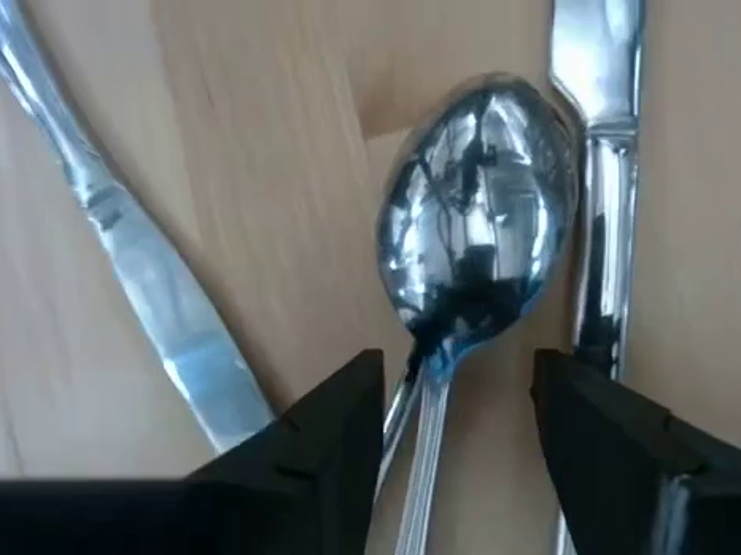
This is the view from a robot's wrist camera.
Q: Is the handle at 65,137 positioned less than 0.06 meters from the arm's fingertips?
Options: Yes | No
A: No
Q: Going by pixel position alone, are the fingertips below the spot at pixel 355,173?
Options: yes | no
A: yes
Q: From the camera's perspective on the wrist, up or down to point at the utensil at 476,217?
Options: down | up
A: up
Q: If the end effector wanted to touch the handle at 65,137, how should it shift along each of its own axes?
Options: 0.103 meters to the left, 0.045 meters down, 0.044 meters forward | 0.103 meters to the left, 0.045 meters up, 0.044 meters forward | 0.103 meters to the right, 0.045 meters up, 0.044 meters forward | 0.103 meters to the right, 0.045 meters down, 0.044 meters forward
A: 0.103 meters to the left, 0.045 meters up, 0.044 meters forward
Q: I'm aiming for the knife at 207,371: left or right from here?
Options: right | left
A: left
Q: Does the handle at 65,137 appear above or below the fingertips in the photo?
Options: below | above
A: above
